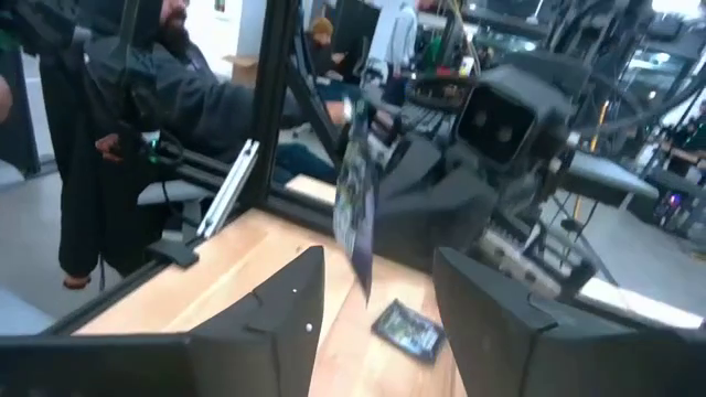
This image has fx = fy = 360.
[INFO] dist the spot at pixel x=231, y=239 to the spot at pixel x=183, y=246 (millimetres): 64
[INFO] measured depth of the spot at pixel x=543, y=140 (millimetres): 209
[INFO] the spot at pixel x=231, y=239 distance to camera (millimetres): 484
